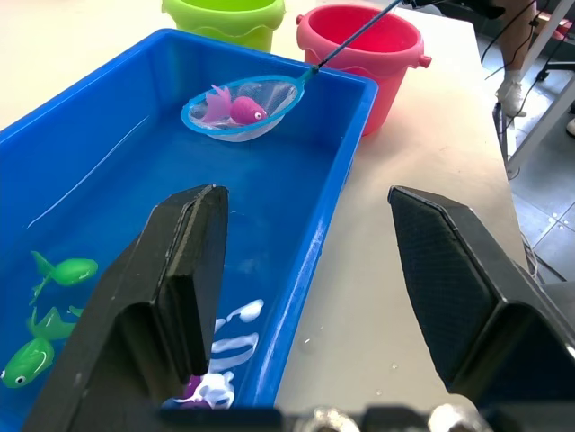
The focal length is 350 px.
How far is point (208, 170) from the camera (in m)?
0.28
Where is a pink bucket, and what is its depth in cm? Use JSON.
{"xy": [380, 56], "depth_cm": 28.5}
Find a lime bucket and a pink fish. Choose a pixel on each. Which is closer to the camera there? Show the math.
Lime bucket: pixel (246, 22), depth ≈ 31.4 cm
Pink fish: pixel (244, 112), depth ≈ 23.5 cm
Compare the depths: 23.5 < 31.4
Closer to the camera: pink fish
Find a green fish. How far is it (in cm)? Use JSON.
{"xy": [32, 359], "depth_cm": 16.3}
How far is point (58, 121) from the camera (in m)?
0.22
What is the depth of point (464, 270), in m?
0.06
